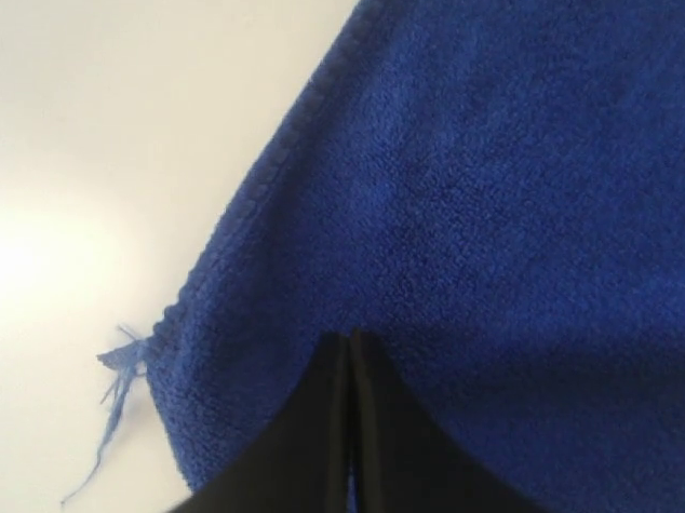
What depth would a depth sensor at the camera report for the surface at (508, 230)?
(A) 0.122 m (B) 0.244 m
=> A
what is distance of the surface at (161, 118) to the camera
(A) 0.134 m (B) 0.084 m
=> A
How far does the surface at (675, 148) lie from the point of view of this shot?
(A) 0.027 m (B) 0.057 m (C) 0.122 m
=> C
What's the z-distance of the surface at (603, 298) from the camera?
(A) 0.233 m (B) 0.064 m (C) 0.122 m (D) 0.444 m
=> C
If you stretched a string from the surface at (178, 39) straight to the surface at (603, 298), how long would it be?
(A) 0.179 m (B) 0.119 m (C) 0.269 m (D) 0.403 m
=> B
Distance from the surface at (508, 230) to the surface at (675, 148)?
(A) 0.092 m (B) 0.042 m
=> B
Let me know the depth of the surface at (551, 455).
(A) 0.286 m (B) 0.125 m (C) 0.189 m
=> B
How far is the surface at (551, 455) from the surface at (458, 22)?
(A) 0.193 m (B) 0.102 m
=> B
